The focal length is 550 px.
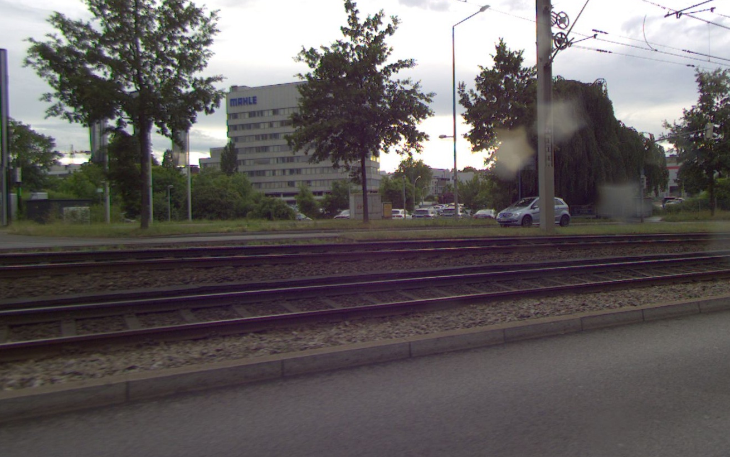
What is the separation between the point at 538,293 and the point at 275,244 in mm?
5827

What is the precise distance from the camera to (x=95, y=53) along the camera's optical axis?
20.1 meters

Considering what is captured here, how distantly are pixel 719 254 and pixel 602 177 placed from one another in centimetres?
2416

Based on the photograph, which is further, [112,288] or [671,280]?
[671,280]

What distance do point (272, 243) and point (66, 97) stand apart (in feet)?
46.7

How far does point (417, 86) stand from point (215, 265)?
21.6 meters

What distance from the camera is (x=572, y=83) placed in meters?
37.4

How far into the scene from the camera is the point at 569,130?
3544cm

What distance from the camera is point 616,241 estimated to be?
14340 millimetres

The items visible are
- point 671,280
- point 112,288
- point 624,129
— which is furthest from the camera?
point 624,129

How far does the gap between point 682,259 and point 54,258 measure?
1306 centimetres

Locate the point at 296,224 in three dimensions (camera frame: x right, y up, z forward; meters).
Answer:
(-2.97, 0.17, 24.59)

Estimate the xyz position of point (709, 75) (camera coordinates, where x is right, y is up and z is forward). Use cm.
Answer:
(2727, 1161, 4100)

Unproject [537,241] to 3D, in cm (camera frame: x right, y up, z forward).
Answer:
(417, -30, 1300)

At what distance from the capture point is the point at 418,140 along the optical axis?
2824 centimetres

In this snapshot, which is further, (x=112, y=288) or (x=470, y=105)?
(x=470, y=105)

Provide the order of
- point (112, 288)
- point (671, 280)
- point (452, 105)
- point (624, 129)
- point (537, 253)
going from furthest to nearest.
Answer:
point (624, 129) → point (452, 105) → point (537, 253) → point (671, 280) → point (112, 288)

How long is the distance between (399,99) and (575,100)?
663 inches

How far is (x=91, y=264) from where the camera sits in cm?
868

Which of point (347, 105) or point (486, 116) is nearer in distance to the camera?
point (347, 105)

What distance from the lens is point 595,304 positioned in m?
6.48

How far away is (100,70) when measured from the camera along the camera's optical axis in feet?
68.6

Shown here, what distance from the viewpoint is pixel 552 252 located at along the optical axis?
1230 centimetres
